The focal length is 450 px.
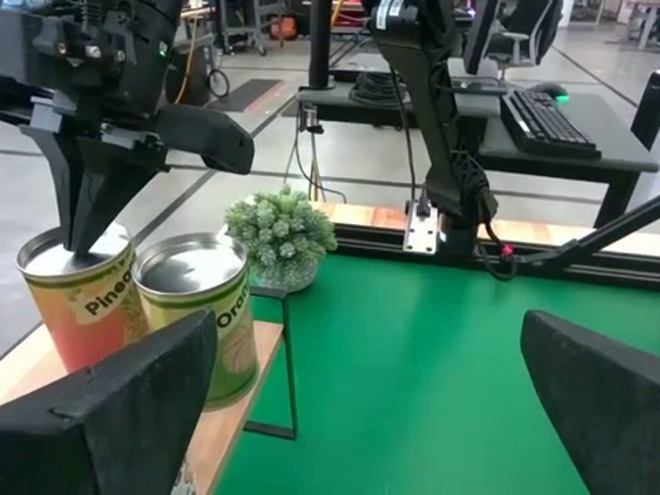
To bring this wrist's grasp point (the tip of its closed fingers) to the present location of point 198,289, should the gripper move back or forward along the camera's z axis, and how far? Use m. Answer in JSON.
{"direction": "forward", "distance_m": 0.142}

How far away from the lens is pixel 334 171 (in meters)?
3.194

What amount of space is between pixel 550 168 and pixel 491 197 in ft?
1.446

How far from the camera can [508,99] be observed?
120.7 cm

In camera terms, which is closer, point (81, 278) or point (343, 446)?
point (81, 278)

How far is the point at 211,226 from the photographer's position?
262.8cm

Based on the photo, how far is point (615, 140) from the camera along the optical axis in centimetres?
103.9

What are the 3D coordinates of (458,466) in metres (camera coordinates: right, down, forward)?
(0.124, 0.211, 0.423)

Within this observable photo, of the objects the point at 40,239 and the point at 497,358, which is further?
the point at 497,358

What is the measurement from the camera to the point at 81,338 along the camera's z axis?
0.285 meters

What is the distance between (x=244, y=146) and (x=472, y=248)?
0.509 metres

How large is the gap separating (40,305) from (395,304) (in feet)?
1.484

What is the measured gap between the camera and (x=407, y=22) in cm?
42.6

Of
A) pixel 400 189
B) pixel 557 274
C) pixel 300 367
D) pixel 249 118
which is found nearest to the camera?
pixel 300 367

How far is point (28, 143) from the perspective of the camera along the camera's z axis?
3.875m

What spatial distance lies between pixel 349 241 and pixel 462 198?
8.53 inches

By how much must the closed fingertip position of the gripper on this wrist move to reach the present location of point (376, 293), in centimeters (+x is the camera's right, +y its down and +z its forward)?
(5.7, 4.8, 54.6)

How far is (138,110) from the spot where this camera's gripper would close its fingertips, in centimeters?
23.1

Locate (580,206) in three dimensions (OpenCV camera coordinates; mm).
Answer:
(1573, -254, 2775)

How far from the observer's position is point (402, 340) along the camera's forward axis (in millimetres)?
570

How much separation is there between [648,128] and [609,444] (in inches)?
98.29

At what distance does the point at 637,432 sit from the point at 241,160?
0.813 ft

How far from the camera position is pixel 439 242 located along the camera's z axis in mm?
728

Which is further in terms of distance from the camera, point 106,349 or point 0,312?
point 0,312

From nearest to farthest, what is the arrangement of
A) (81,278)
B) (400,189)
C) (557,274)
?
(81,278)
(557,274)
(400,189)

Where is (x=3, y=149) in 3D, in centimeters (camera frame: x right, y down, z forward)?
(-278.1, -83.6, 377.4)

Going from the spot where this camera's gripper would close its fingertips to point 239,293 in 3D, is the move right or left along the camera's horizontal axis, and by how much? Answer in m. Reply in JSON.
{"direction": "left", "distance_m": 0.065}
